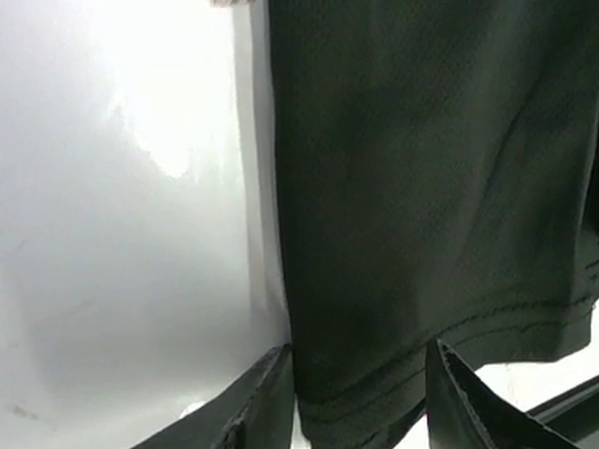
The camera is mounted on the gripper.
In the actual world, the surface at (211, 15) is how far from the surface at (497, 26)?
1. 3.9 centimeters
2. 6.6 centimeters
2. 6.6 centimeters

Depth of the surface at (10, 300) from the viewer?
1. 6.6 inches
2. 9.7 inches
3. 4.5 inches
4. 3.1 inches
3. 4.5 inches

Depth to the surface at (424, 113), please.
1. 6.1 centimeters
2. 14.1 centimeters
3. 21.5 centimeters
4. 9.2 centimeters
2. 14.1 centimeters

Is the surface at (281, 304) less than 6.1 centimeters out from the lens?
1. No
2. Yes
1. No

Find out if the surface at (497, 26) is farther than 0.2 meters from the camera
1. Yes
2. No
2. No

